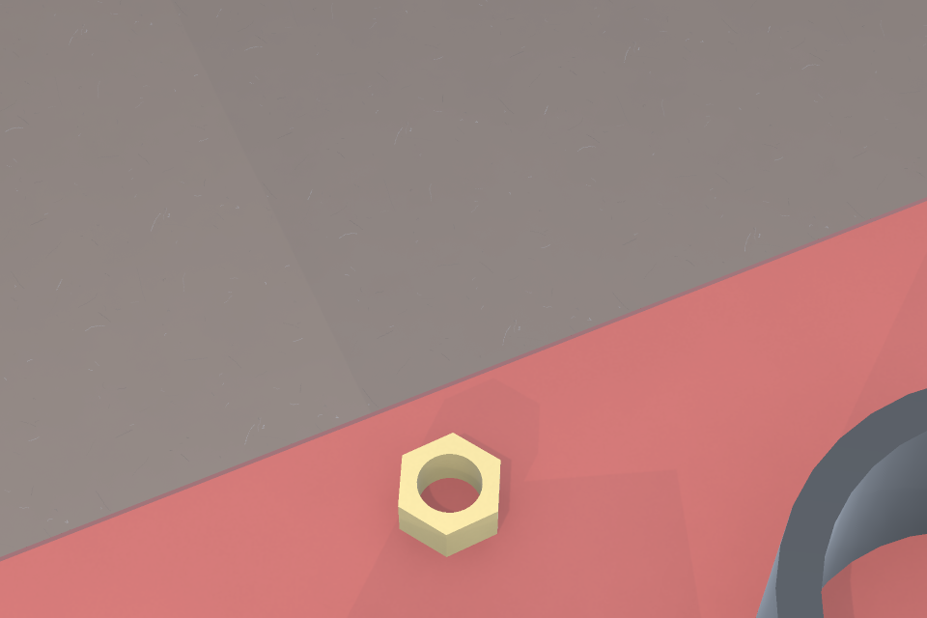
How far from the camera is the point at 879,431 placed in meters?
0.330

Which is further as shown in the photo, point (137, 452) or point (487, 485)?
point (137, 452)

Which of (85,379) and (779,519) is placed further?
(85,379)

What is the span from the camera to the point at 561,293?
1.450 m

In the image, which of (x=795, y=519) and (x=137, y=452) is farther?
(x=137, y=452)

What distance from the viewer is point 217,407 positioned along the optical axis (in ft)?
4.583

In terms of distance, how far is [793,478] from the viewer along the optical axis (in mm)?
379

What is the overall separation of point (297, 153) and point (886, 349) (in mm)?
1155

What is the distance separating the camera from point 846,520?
33.9cm

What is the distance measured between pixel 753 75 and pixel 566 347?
1205 millimetres

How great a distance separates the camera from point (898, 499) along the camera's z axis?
354 mm

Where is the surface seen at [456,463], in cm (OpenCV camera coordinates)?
(-0.1, 3.1, 37.4)

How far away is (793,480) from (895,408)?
0.165 feet

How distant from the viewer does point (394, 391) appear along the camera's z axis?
4.606 ft

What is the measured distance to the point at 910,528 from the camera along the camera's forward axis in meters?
0.369

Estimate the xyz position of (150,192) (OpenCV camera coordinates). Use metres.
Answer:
(-0.248, -0.092, 1.500)
